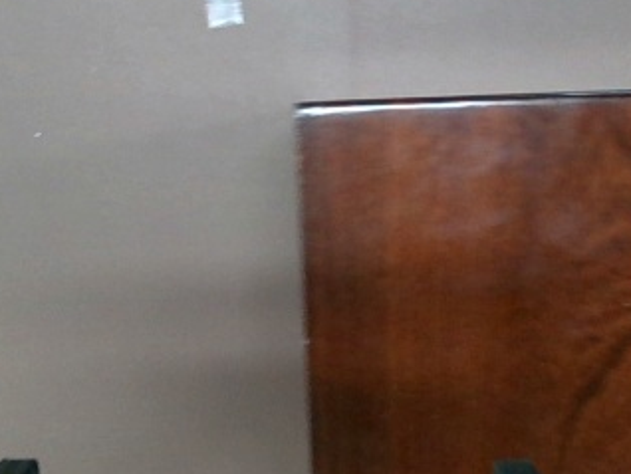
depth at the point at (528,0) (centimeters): 54.4
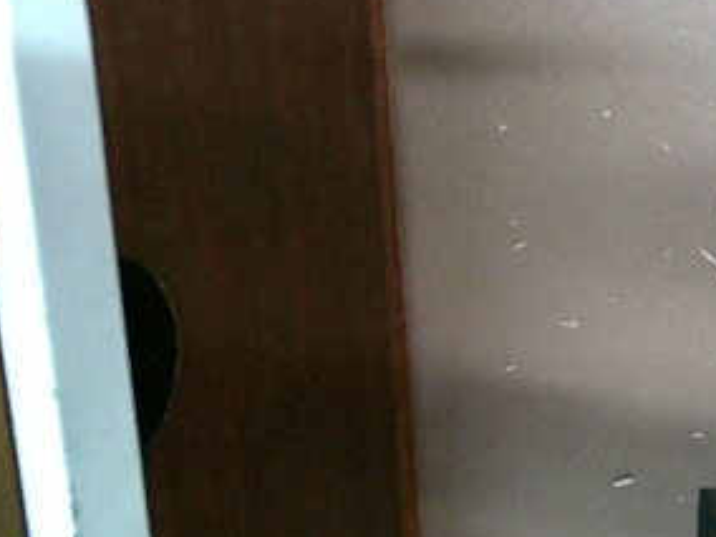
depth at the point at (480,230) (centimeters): 25.5
